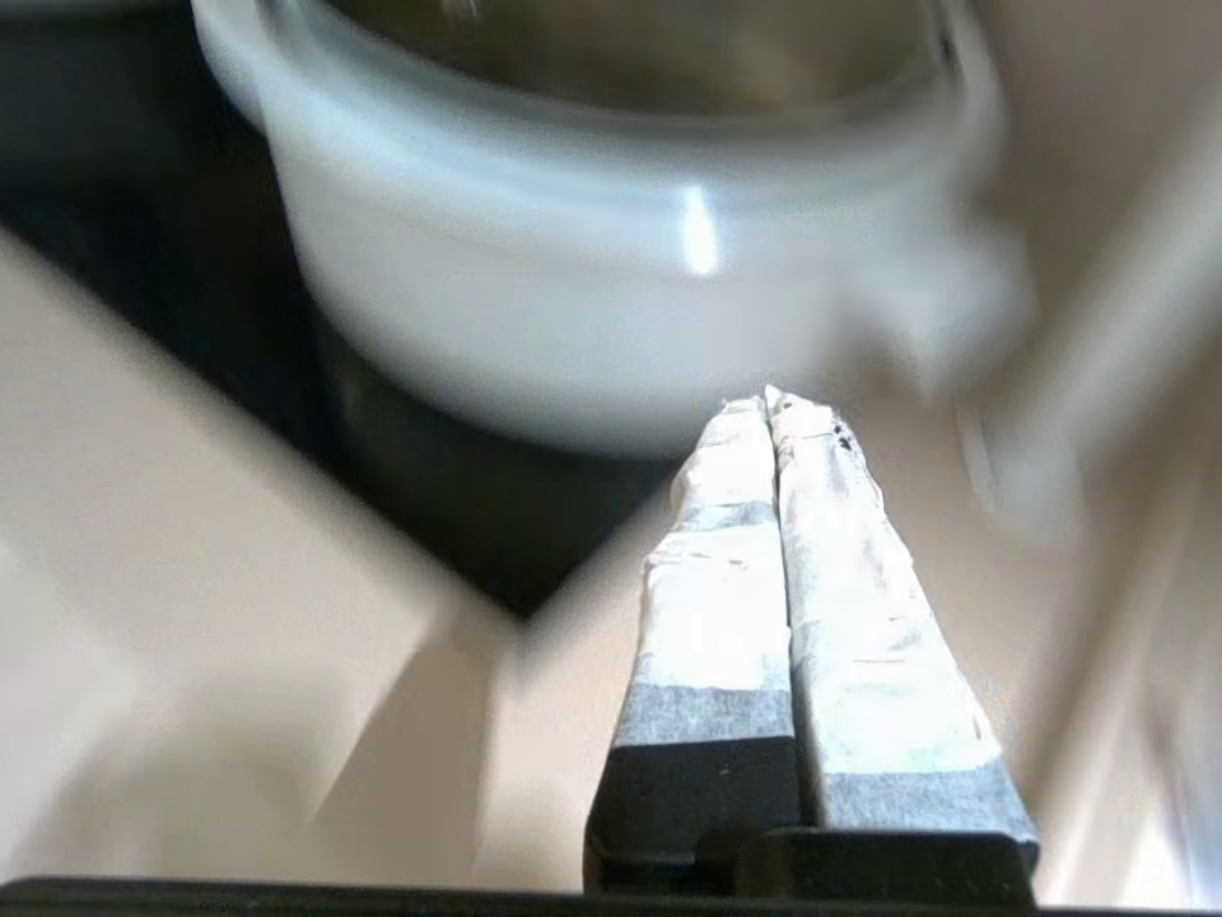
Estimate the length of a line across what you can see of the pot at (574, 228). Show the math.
Real size ≈ 26.2 cm
Opposite edges: (292, 228), (946, 228)
Apparent size = 946 − 292 = 654 px
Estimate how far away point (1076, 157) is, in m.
0.485
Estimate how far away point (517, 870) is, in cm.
21.7
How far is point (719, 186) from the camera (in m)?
0.275
